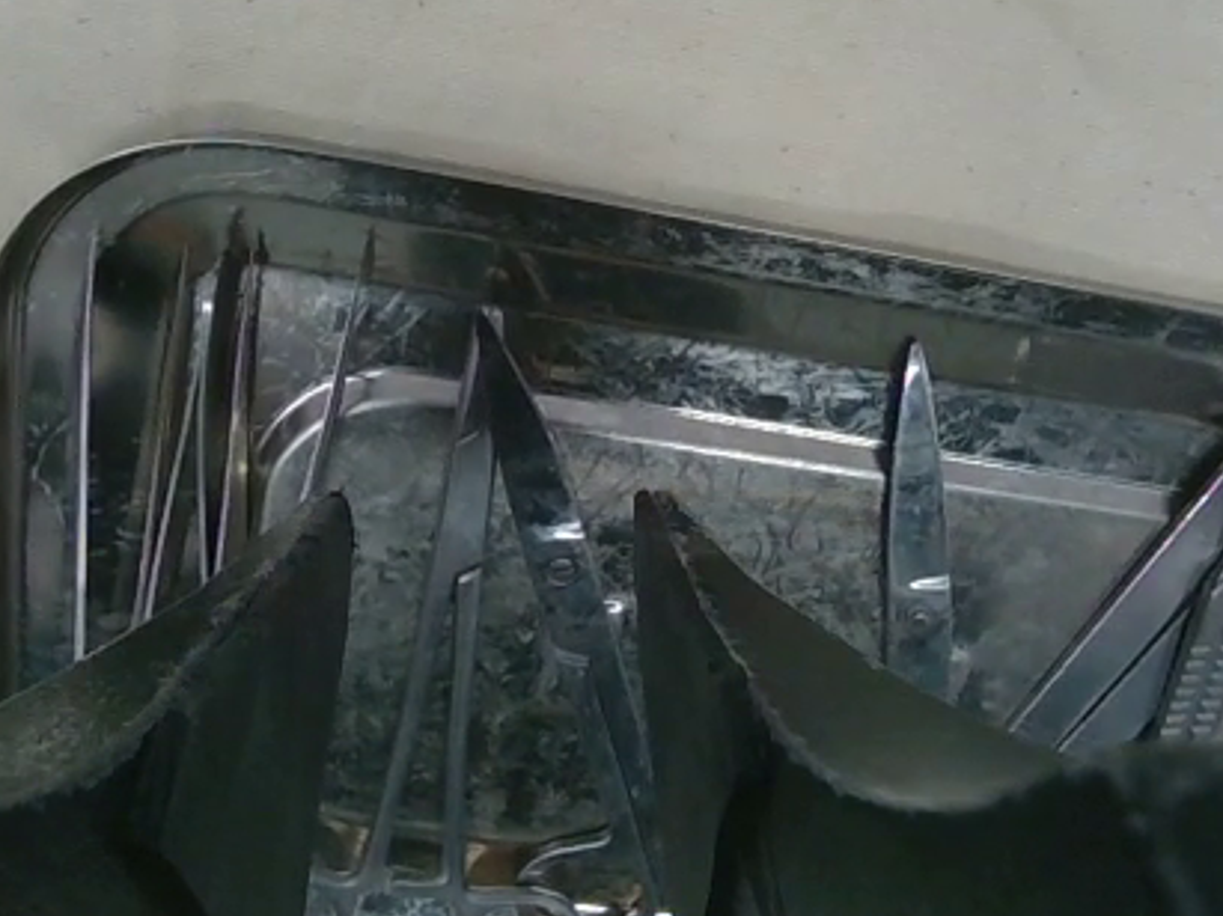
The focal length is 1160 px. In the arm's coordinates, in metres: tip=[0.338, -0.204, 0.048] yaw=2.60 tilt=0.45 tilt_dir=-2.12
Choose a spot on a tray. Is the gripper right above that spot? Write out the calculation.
Tray: at (706, 358)
Where the gripper would land: (500, 408)
Offset right in the picture ~ 0.031 m
Offset up in the picture ~ 0.008 m
Picture right, in the arm's axes = (cos(yaw), sin(yaw)) = (cos(2.60), sin(2.60)) = (-0.857, 0.516)
Picture up, in the arm's axes = (-sin(yaw), cos(yaw)) = (-0.516, -0.857)
Move = offset right * picture right + offset up * picture up = 0.031 * (-0.857, 0.516) + 0.008 * (-0.516, -0.857) = (-0.031, 0.009) m
Goal = tip + move = (0.338, -0.204) + (-0.031, 0.009) = (0.307, -0.195) m
Length of the move = sqrt((-0.031)**2 + 0.009**2) = 0.032 m
Lined up (within 0.02 m)? 0.032 >= 0.02, so no
